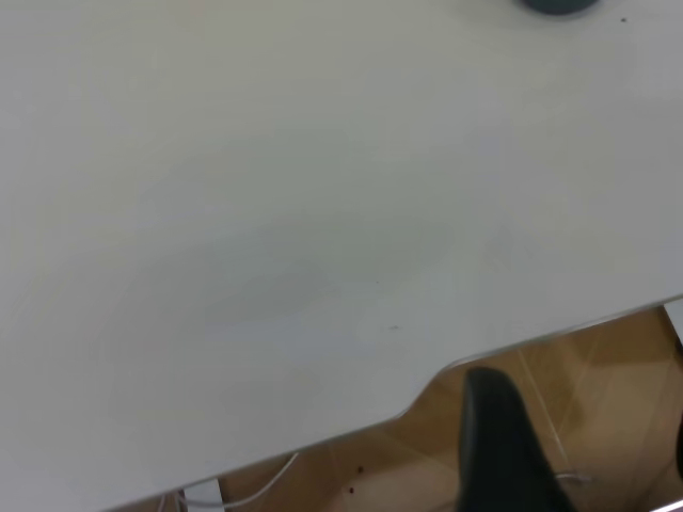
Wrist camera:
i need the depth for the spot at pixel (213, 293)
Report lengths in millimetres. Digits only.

464

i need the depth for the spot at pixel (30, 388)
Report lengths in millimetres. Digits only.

438

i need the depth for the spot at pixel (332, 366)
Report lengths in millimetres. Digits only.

445

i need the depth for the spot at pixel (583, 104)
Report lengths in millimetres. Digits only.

530

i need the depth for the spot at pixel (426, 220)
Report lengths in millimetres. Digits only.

488

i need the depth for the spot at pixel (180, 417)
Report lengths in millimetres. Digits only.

431

